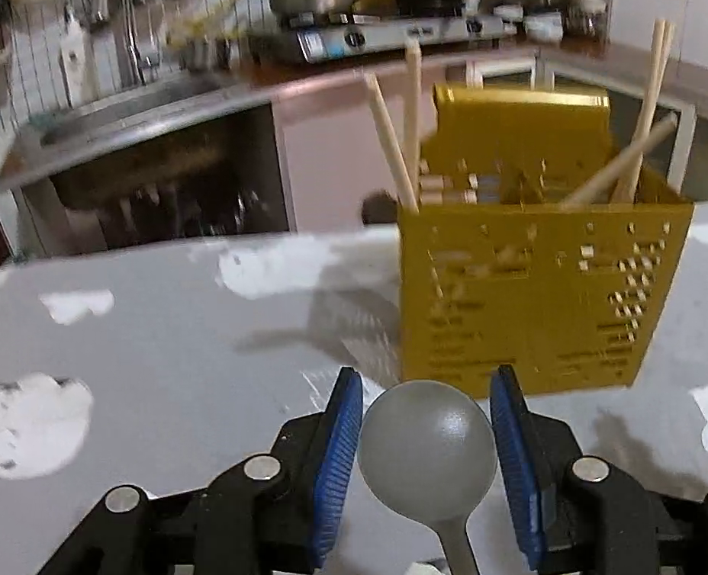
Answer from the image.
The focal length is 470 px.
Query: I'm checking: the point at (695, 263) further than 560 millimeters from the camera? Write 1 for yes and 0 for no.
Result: 0
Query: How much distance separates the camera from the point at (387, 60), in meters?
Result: 1.070
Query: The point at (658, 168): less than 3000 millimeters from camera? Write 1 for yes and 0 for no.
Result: 1
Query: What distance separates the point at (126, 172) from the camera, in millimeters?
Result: 915
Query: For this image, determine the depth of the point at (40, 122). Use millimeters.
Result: 1015
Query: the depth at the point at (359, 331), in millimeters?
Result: 327
